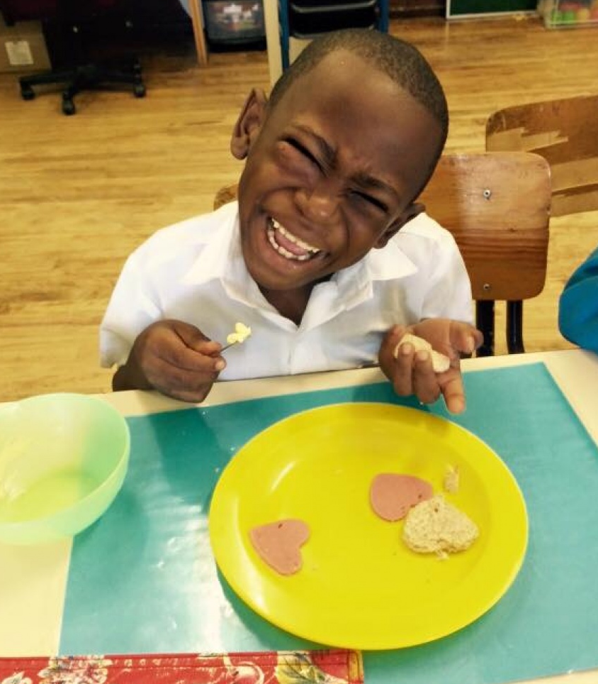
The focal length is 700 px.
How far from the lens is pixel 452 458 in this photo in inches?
32.0

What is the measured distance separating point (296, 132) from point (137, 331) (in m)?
0.41

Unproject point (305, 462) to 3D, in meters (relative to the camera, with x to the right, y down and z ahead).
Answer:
(0.01, 0.14, 0.83)

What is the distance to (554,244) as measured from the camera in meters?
2.50

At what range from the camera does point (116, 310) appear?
3.41 feet

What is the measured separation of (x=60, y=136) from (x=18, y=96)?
606 millimetres

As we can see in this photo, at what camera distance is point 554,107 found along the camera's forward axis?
1301 mm

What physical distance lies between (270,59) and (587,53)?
172 cm

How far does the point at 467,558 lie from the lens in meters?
0.71

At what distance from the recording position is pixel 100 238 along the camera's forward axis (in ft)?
8.77

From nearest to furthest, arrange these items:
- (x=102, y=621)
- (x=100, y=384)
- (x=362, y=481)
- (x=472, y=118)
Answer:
1. (x=102, y=621)
2. (x=362, y=481)
3. (x=100, y=384)
4. (x=472, y=118)

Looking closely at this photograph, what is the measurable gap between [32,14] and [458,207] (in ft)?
9.35

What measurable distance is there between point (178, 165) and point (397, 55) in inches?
96.4

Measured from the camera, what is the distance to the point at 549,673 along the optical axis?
613mm

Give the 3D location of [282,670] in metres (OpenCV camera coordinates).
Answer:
(-0.01, 0.29, 0.63)

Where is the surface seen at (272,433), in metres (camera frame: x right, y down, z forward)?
(-0.03, 0.11, 0.84)

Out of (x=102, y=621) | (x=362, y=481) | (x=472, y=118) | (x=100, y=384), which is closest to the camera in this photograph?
(x=102, y=621)

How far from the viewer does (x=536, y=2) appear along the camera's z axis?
14.1 feet

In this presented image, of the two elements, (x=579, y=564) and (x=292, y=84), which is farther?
(x=292, y=84)

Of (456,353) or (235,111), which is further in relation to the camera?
(235,111)

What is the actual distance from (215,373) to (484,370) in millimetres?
362

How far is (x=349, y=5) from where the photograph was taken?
132 inches

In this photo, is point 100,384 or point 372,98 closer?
point 372,98
